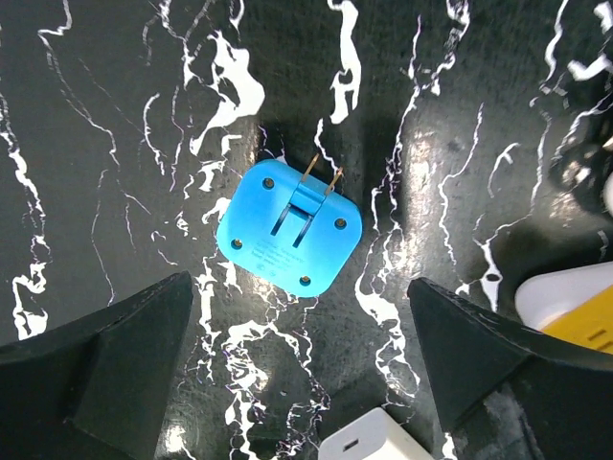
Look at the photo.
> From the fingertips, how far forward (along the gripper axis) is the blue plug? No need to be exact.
39 mm
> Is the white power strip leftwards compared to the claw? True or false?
false
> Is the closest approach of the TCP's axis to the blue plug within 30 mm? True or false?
true
